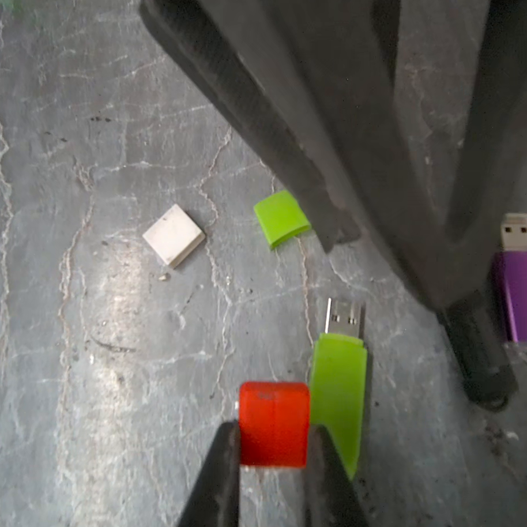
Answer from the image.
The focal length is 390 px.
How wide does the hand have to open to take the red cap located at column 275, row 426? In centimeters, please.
1.7 centimeters
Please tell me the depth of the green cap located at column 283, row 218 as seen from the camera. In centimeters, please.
15.0 centimeters
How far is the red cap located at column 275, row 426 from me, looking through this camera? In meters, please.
0.091 meters
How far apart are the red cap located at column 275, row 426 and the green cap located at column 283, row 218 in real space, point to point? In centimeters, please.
7.5 centimeters
